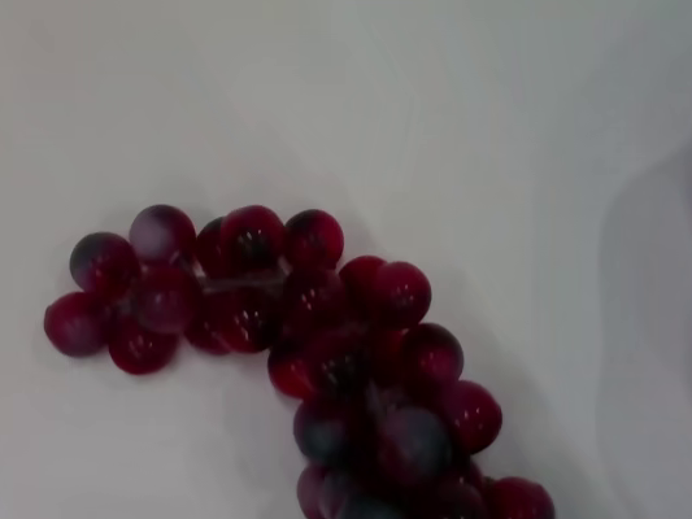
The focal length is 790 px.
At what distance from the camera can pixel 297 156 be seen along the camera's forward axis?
0.844ft

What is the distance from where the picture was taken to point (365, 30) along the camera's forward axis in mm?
268

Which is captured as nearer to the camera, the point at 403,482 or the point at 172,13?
the point at 403,482

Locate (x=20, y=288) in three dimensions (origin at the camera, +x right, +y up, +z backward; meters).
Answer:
(-0.100, -0.009, -0.243)

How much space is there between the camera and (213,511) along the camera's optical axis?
0.228 m

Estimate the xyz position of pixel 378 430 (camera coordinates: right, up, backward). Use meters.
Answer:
(0.008, -0.044, -0.205)

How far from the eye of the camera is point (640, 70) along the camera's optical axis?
0.267m

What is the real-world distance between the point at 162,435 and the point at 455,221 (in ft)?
0.366

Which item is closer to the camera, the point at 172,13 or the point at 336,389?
the point at 336,389

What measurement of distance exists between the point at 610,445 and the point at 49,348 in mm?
170

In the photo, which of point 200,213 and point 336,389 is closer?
point 336,389

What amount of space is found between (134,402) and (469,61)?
15.4cm

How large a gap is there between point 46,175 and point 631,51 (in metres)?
0.197

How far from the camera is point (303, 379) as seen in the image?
0.693 feet

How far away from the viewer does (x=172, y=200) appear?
252 millimetres

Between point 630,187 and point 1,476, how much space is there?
0.692 feet

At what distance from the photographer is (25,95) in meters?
0.259

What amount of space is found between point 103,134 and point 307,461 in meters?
0.123

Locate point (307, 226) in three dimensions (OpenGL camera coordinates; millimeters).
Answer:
(-11, 10, -227)

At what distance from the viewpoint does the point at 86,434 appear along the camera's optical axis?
9.21 inches

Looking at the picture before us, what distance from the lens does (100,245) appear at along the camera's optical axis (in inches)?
9.04
